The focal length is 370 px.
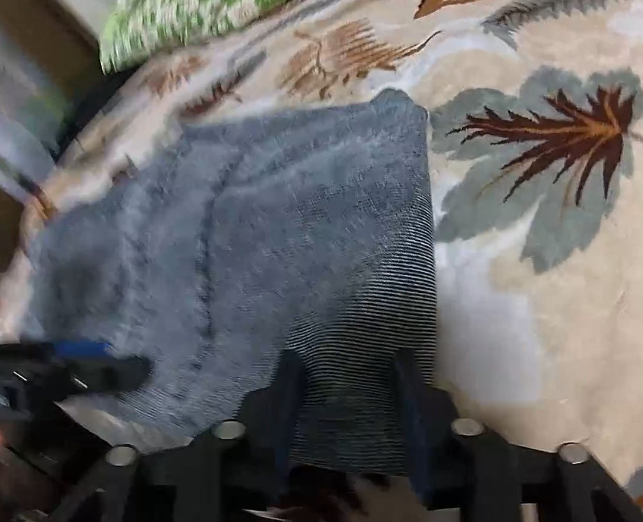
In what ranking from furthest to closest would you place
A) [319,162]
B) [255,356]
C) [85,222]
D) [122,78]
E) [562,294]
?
1. [122,78]
2. [85,222]
3. [319,162]
4. [255,356]
5. [562,294]

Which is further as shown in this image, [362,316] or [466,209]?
[466,209]

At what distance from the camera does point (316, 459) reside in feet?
0.364

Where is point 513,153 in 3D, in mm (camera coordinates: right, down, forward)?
(91, -52, 152)

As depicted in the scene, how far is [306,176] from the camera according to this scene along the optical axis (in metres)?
0.167

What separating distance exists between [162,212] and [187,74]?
1.303ft

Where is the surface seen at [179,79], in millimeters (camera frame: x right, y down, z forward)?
(-223, -280, 488)

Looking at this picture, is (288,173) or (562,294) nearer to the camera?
(562,294)

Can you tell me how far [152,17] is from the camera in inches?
20.24

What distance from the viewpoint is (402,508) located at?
0.388 feet

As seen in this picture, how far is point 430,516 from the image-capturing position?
0.368 feet

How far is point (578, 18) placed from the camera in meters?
0.190

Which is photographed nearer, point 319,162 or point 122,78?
point 319,162

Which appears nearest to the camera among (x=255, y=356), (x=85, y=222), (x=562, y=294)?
(x=562, y=294)

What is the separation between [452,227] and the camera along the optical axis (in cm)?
14.9

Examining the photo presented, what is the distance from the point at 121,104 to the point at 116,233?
0.460 m

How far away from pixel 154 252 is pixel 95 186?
0.342 metres

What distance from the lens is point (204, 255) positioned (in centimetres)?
17.4

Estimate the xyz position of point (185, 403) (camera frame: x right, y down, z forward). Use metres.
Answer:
(-0.063, 0.065, 0.151)

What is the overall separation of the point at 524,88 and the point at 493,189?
82 millimetres

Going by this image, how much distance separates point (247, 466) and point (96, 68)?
1.279m

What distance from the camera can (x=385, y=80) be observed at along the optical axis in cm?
23.4

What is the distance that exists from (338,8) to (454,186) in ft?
1.125
